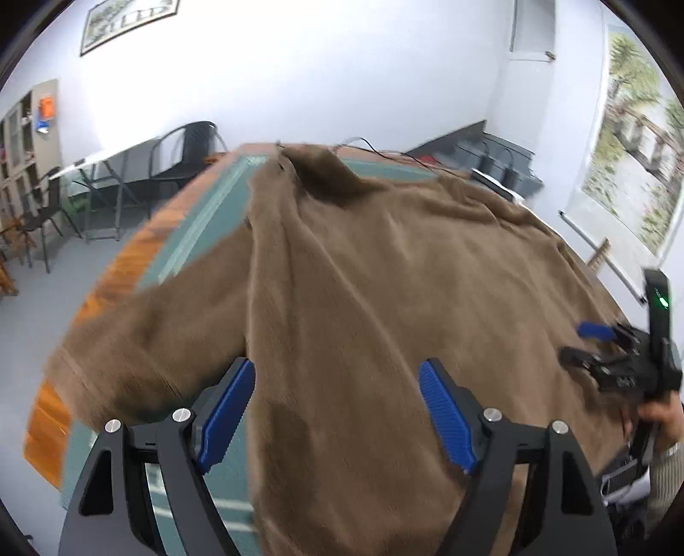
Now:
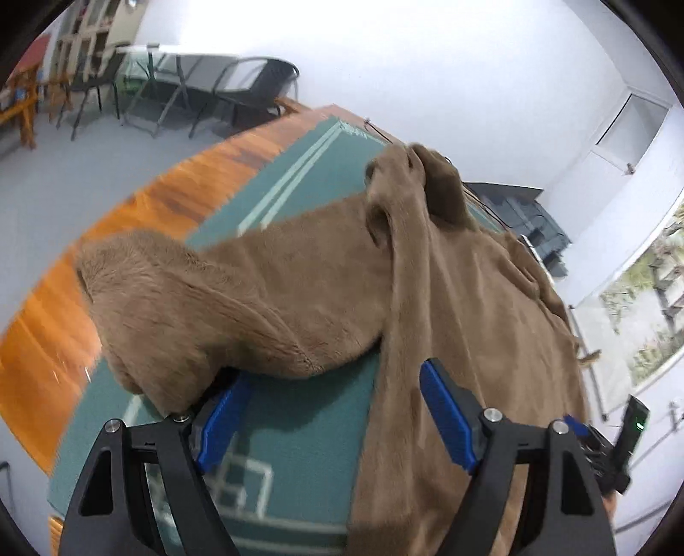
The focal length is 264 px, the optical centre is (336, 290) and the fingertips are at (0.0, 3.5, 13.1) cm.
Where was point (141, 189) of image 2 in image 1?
[89, 293]
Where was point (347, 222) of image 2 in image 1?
[237, 248]
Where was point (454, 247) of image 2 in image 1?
[360, 217]
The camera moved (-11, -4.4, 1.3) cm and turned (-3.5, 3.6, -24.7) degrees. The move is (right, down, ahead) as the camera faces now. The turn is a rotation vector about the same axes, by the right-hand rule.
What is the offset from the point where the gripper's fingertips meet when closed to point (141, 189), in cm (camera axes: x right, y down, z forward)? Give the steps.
Match in image 1: (89, 293)
Lens distortion: too large to triangulate
Estimated depth ~ 17.7 cm
Right of the camera ~ -17.8 cm
Down from the camera ~ -9.2 cm
From the fingertips = (right, down, depth) - fingertips = (-17.8, -9.2, 17.7) - (0.0, 3.5, 13.1) = (-17.8, -12.7, 4.6) cm
Is that point where the fingertips would close? no
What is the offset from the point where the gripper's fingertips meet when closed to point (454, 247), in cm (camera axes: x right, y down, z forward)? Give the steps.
Match in image 1: (360, 217)
Lens distortion: too large to triangulate
Estimated depth ~ 32.3 cm
Right of the camera ~ 15.6 cm
Down from the camera ~ -5.6 cm
From the fingertips = (right, down, depth) - fingertips = (15.6, -5.6, 32.3) - (0.0, 3.5, 13.1) = (15.6, -9.1, 19.2) cm
Is that point where the fingertips would close? no
